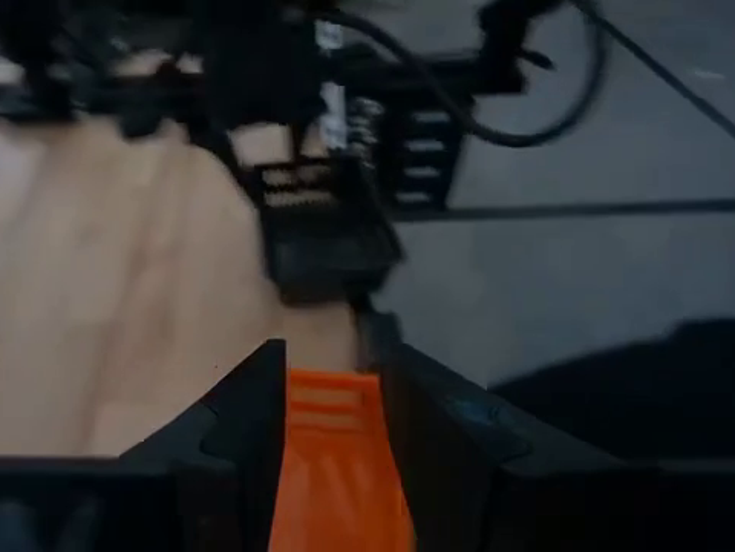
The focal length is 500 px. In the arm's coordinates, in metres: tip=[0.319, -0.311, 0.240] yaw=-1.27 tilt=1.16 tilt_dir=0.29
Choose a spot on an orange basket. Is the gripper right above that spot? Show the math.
Orange basket: at (340, 514)
Where the gripper would land: below the picture
Error right in the picture ≈ 0.023 m
Error up in the picture ≈ 0.061 m
Picture right, in the arm's axes = (cos(yaw), sin(yaw)) = (cos(-1.27), sin(-1.27)) = (0.296, -0.955)
Picture up, in the arm's axes = (-sin(yaw), cos(yaw)) = (0.955, 0.296)
Move = error right · picture right + error up · picture up = 0.023 · (0.296, -0.955) + 0.061 · (0.955, 0.296) = (0.065, -0.004) m
New position = tip + move = (0.319, -0.311) + (0.065, -0.004) = (0.384, -0.315) m
Distance to move = √(0.065² + (-0.004)²) = 0.065 m
Lined up (within 0.02 m)? 0.065 ≥ 0.02, so no
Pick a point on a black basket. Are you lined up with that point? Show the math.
Black basket: at (333, 253)
Where the gripper would land: below the picture
Error right in the picture ≈ 0.031 m
Error up in the picture ≈ 0.308 m
Picture right, in the arm's axes = (cos(yaw), sin(yaw)) = (cos(-1.27), sin(-1.27)) = (0.296, -0.955)
Picture up, in the arm's axes = (-sin(yaw), cos(yaw)) = (0.955, 0.296)
Move = error right · picture right + error up · picture up = 0.031 · (0.296, -0.955) + 0.308 · (0.955, 0.296) = (0.303, 0.062) m
New position = tip + move = (0.319, -0.311) + (0.303, 0.062) = (0.622, -0.249) m
Distance to move = √(0.303² + 0.062²) = 0.309 m
Lined up (within 0.02 m)? 0.309 ≥ 0.02, so no
